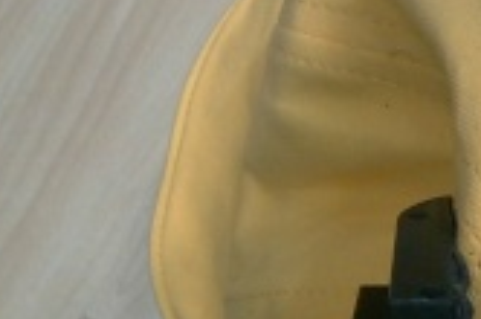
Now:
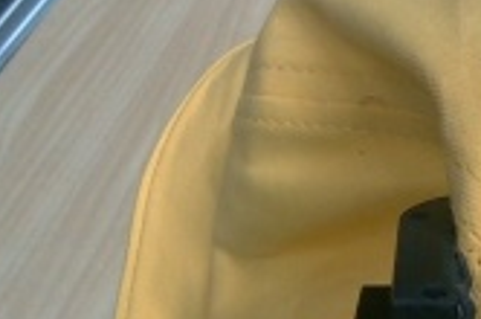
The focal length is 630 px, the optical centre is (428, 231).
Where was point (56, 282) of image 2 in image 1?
[34, 152]
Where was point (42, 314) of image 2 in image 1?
[19, 188]
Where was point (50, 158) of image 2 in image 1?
[21, 1]
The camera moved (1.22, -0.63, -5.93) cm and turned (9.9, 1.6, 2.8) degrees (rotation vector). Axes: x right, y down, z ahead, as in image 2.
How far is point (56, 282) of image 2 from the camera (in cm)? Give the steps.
Match in image 1: (34, 152)
Lens distortion: small
With the camera's turn undone = (34, 152) rotated by (-9.9, -1.6, -2.8) degrees = (10, 281)
Parallax in x = 10 - 56 = -46 px
Pixels from centre = 10 - 428 = -418 px
Depth = (focal length * move right - pixels from centre * move ahead) / parallax = (630 * 1.22 - (-418) * (-5.93)) / (-46) = (768.6 - 2478.74) / (-46) = -1710.14 / (-46) = 37.2 cm
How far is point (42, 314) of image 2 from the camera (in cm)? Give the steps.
Match in image 1: (19, 188)
Lens distortion: too large to triangulate
Depth ≈ 36.6 cm
